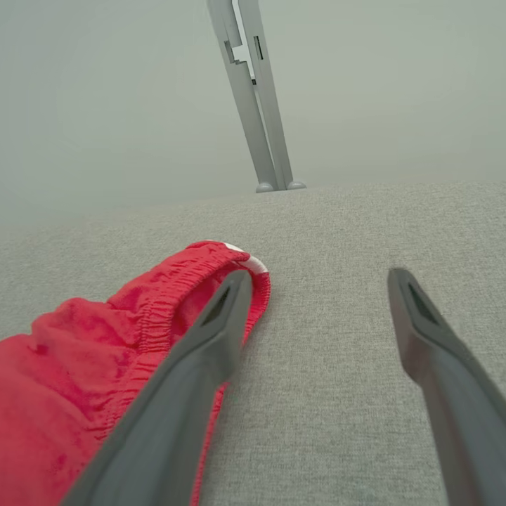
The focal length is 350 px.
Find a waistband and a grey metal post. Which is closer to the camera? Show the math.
Waistband: pixel (165, 309), depth ≈ 19.0 cm
Grey metal post: pixel (252, 91), depth ≈ 61.6 cm
Compare the depths: 19.0 < 61.6
Answer: waistband
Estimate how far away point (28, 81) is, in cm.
64.0
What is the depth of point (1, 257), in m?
0.389
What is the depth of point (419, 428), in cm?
17.1
